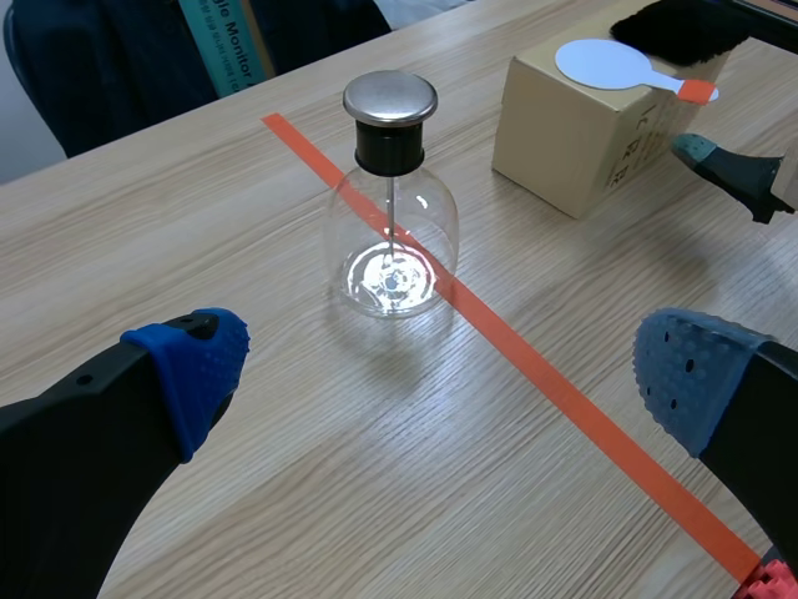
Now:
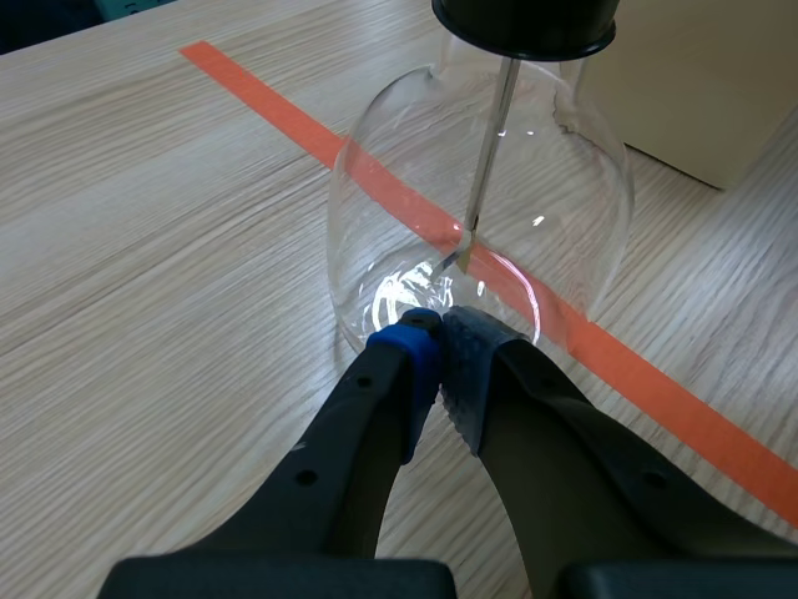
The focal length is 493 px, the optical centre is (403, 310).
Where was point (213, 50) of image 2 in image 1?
[282, 119]
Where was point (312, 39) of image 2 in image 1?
[343, 111]
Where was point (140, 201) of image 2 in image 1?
[237, 213]
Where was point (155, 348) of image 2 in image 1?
[242, 288]
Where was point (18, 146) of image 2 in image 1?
[174, 180]
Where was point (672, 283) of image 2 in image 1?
[522, 271]
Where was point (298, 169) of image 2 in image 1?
[323, 197]
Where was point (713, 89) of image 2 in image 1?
[559, 160]
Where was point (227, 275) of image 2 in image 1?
[280, 254]
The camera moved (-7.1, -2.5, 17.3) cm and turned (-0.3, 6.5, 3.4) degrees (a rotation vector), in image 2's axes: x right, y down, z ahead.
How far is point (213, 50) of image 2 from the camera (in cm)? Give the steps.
Same point in image 1: (282, 119)
Lens distortion: small
Corrected for the turn = (282, 119) rotated by (0.3, -6.5, -3.4) degrees = (209, 118)
Parallax in y = 118 - 50 = 68 px
Pixels from centre = 118 - 310 = -192 px
Depth = (focal length · move down - pixels from centre · move ahead) / parallax = (493 · (-2.5) - (-192) · 17.3) / 68 = (-1232.5 - (-3321.6)) / 68 = 2089.1 / 68 = 30.7 cm
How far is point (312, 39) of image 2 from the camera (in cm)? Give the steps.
Same point in image 1: (343, 111)
Lens distortion: small
Corrected for the turn = (343, 111) rotated by (0.3, -6.5, -3.4) degrees = (273, 109)
Parallax in y = 109 - 39 = 70 px
Pixels from centre = 109 - 310 = -201 px
Depth = (focal length · move down - pixels from centre · move ahead) / parallax = (493 · (-2.5) - (-201) · 17.3) / 70 = (-1232.5 - (-3477.3)) / 70 = 2244.8 / 70 = 32.1 cm
